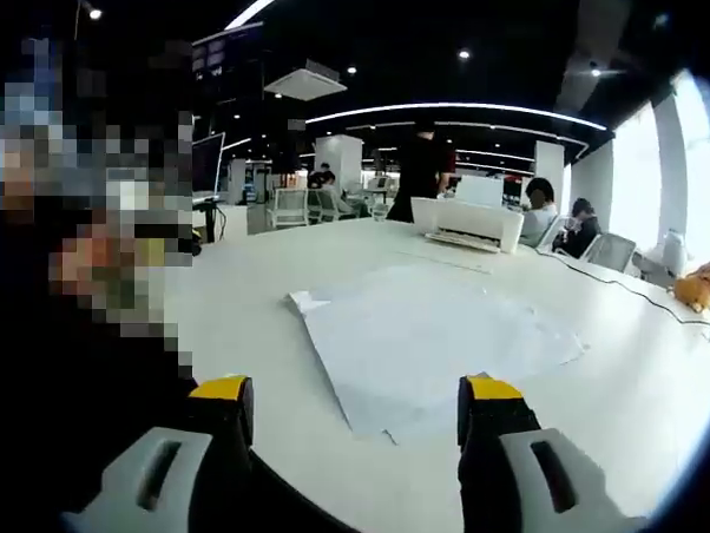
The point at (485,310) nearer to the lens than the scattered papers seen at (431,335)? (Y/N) N
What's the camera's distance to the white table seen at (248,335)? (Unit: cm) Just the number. 26.7
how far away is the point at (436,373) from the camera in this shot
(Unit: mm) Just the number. 213
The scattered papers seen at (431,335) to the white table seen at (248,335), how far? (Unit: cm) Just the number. 21.8
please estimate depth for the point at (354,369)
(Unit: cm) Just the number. 21.8
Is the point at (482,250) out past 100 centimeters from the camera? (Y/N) N
